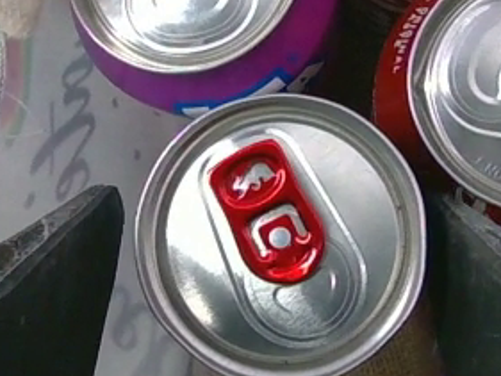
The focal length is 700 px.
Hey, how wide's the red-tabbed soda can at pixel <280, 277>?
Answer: 0.051 m.
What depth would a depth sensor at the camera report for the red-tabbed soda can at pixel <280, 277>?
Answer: 0.120 m.
